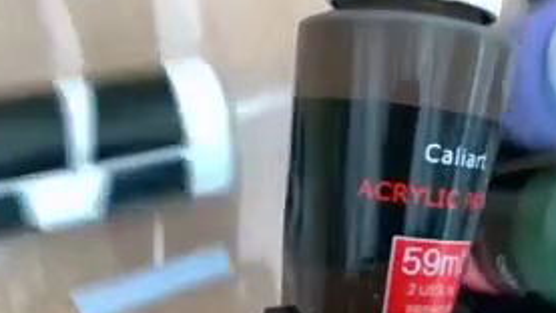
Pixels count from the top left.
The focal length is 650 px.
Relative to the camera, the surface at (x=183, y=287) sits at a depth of 18.7 centimetres.
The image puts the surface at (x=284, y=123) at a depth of 20.2 centimetres.
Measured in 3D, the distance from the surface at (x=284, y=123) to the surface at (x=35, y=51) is 7.3 centimetres.
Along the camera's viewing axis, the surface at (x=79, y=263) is 18.1 centimetres out.
